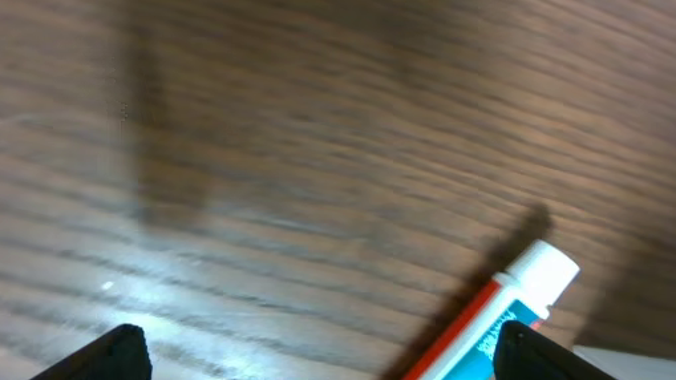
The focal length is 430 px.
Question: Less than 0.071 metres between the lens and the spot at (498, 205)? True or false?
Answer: false

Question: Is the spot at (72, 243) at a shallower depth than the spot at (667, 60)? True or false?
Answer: true

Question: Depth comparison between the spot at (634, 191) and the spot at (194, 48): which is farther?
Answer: Looks like the spot at (634, 191).

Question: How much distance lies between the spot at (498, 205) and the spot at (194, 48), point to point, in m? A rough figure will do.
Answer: Straight line: 0.12 metres.

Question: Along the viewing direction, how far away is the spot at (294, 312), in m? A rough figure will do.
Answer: Roughly 0.16 metres.

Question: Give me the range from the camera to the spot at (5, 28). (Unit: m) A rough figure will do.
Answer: Around 0.12 metres.

